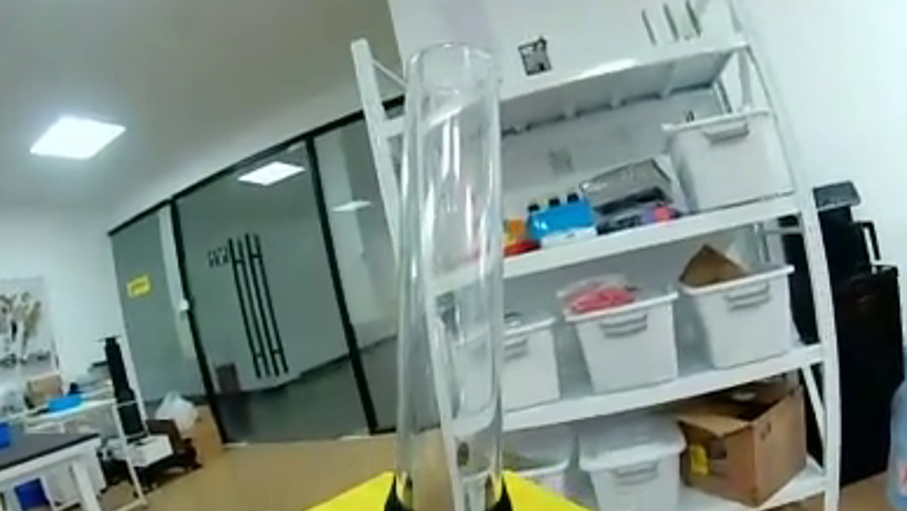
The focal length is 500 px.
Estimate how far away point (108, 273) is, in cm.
409.7
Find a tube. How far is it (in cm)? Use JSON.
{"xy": [453, 172], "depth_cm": 9.9}
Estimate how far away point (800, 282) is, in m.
1.340
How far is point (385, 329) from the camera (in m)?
3.397
